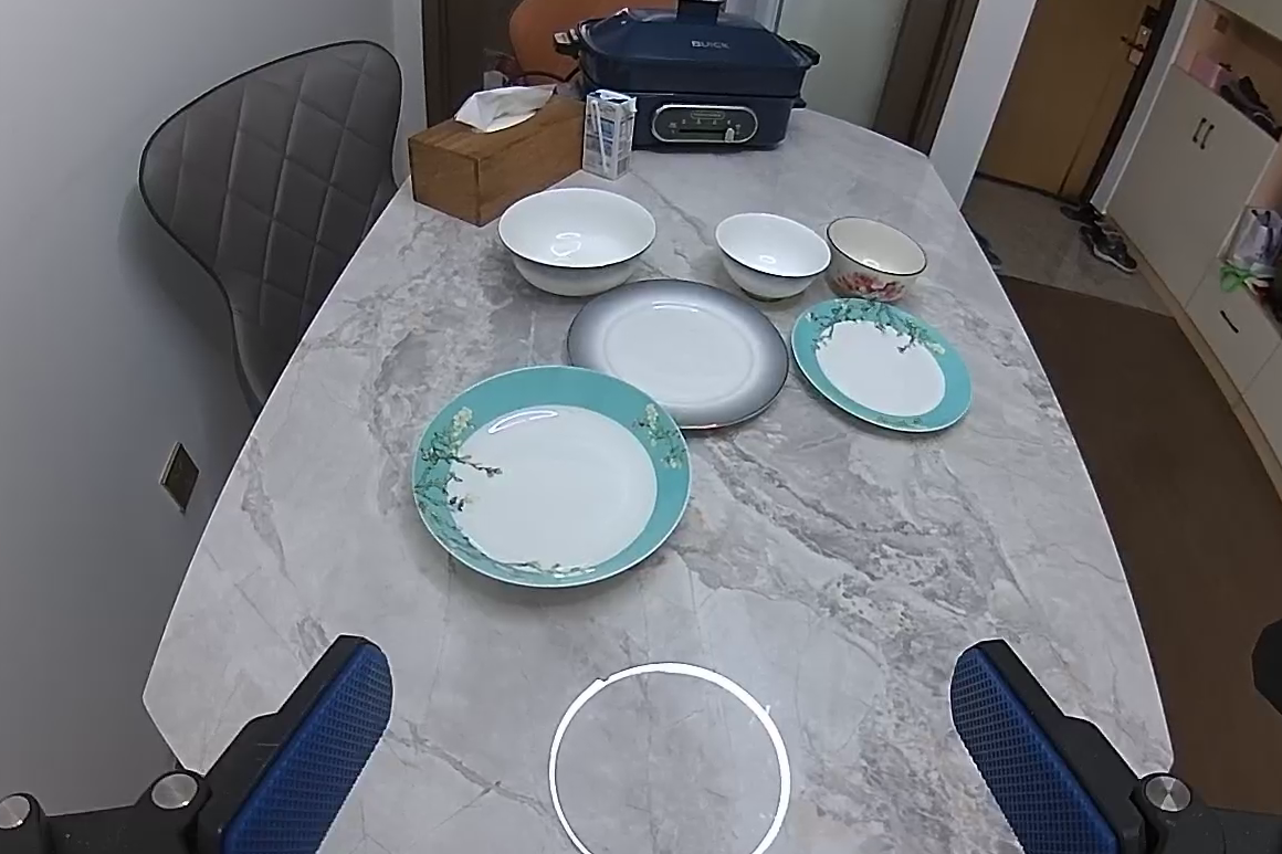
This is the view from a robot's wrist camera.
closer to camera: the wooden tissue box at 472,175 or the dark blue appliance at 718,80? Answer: the wooden tissue box
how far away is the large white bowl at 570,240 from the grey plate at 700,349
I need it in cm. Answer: 20.8 cm
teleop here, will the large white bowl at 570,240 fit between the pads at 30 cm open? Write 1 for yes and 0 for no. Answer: 1
